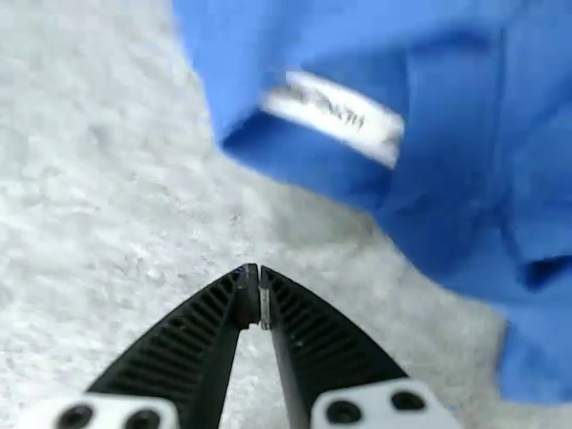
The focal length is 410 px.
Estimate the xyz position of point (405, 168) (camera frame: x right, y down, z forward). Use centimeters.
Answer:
(3.9, -1.2, 12.2)

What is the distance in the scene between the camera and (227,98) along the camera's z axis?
0.11 m

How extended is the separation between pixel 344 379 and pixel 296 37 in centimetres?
8.2

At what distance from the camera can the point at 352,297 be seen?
0.511 ft

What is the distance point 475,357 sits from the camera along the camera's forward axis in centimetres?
17.2

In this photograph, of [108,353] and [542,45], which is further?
[108,353]

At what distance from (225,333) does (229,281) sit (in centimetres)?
1.9

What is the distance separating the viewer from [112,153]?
125 millimetres

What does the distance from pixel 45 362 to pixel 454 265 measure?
16.8 centimetres

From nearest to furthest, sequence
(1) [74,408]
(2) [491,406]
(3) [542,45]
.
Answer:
(1) [74,408], (3) [542,45], (2) [491,406]

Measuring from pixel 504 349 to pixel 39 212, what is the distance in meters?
0.18

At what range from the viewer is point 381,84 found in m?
0.11

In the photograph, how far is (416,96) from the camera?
0.368 feet

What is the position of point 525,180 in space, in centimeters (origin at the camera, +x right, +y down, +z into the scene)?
(7.7, -0.9, 12.6)

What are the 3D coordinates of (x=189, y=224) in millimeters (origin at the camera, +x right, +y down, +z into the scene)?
(-29, 5, 138)

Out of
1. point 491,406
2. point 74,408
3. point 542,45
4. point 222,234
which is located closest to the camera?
point 74,408

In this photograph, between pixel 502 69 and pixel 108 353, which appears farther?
pixel 108 353

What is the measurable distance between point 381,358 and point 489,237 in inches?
2.85

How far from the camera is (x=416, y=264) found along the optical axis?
0.14 metres

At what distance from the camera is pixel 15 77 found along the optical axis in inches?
4.46

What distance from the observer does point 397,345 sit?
0.17m

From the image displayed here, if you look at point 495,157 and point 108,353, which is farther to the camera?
point 108,353

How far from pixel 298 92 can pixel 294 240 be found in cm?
5.3
